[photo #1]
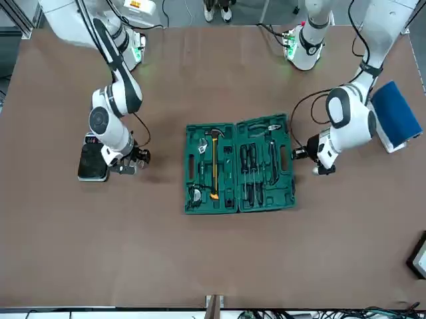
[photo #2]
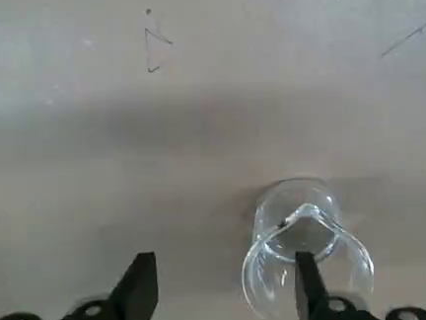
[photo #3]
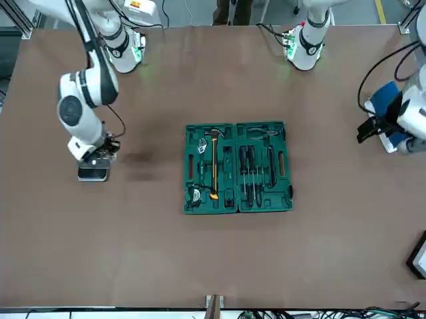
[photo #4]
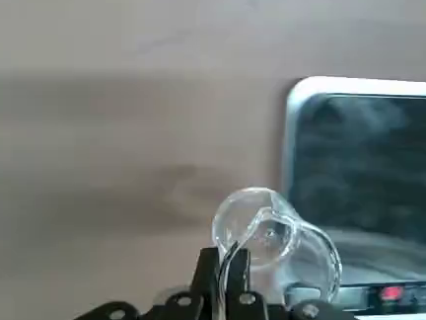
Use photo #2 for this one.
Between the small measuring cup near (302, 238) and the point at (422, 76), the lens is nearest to the point at (422, 76).
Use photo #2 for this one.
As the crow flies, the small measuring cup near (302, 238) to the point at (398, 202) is 5 cm.
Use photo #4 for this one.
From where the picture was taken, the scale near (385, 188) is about 26 cm away.
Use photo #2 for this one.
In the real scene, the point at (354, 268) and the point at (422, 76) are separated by 11 cm, point to point.
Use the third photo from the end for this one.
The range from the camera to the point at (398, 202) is 19 cm.
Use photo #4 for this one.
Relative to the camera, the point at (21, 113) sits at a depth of 26 cm.
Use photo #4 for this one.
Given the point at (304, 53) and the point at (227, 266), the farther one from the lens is the point at (304, 53).
